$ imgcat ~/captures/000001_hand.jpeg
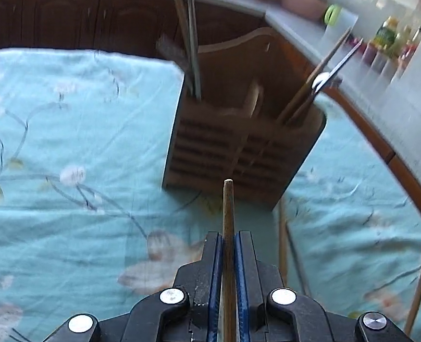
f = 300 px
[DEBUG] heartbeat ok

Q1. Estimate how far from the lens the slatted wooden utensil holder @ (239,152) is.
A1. 30.0 cm

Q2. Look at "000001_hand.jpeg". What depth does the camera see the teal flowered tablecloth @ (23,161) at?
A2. 29.4 cm

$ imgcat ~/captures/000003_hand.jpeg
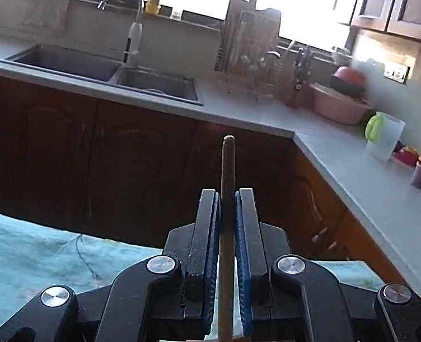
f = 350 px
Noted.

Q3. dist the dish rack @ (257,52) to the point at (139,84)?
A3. 53.8 cm

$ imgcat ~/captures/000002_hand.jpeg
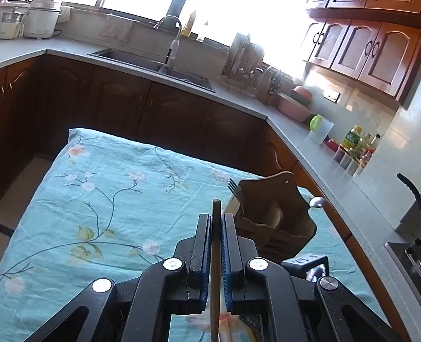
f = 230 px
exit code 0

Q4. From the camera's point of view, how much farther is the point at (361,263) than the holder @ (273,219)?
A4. 18.0 cm

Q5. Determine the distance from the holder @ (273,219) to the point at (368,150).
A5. 106.2 cm

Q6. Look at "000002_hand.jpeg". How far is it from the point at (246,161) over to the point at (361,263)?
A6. 100.9 cm

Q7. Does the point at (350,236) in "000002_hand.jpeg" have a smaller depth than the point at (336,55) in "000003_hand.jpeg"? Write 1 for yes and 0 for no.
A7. 1

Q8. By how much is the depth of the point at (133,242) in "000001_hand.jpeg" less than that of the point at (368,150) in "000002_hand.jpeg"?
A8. 78.3 cm

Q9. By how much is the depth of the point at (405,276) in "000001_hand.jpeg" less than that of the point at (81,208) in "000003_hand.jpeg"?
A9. 98.1 cm

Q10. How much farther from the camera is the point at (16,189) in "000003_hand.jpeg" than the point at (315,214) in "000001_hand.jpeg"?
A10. 86.8 cm

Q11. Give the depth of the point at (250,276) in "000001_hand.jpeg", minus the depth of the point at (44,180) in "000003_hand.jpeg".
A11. -115.2 cm

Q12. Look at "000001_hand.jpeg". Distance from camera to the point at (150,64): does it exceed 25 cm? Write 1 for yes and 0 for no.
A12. 1

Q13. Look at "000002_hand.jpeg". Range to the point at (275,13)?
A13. 159.6 cm

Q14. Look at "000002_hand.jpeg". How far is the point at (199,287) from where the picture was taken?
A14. 7.3 cm

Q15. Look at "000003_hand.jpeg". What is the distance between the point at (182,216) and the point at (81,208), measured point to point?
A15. 39.9 cm

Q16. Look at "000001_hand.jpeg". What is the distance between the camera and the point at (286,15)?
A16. 126.8 cm

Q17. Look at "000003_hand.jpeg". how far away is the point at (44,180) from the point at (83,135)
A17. 26.2 cm

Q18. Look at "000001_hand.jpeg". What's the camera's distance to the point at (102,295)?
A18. 22.4 cm

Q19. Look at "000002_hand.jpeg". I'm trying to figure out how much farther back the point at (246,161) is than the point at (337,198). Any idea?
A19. 74.8 cm

